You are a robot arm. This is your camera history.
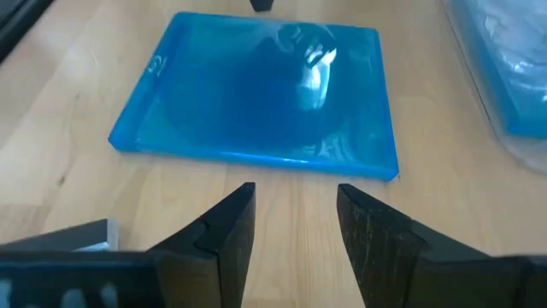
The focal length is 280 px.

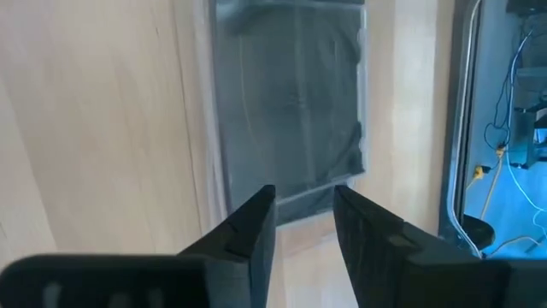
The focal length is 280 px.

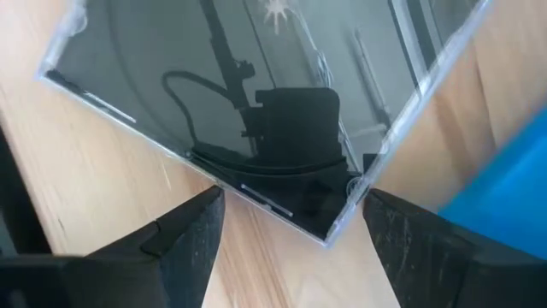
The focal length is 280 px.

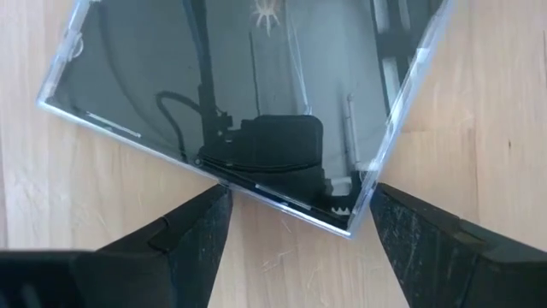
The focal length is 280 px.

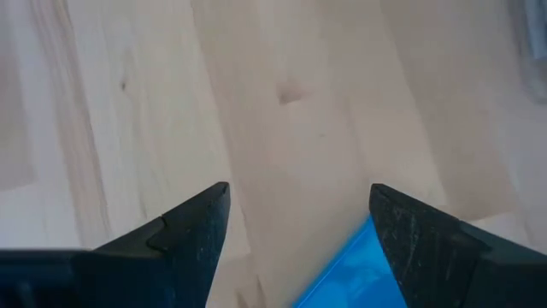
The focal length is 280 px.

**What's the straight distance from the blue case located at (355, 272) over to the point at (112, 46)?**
It's about 9.4 inches.

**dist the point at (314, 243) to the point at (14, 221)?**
That's roughly 8.4 inches.

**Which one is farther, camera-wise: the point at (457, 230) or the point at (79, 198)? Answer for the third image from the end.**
That's the point at (79, 198).

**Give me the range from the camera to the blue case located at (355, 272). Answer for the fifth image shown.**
Depth: 6.9 inches.

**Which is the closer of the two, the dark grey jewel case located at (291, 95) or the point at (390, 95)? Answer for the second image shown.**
The dark grey jewel case located at (291, 95) is closer.

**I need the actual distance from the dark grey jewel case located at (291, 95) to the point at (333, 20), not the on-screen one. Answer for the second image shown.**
Somewhere around 2.8 inches.

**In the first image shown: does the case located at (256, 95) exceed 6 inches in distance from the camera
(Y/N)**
Y.

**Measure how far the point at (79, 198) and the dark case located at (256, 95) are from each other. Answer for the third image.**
My estimate is 3.3 inches.

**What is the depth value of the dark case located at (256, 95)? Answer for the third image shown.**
Close to 4.1 inches.

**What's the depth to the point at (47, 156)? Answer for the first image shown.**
6.9 inches, roughly.

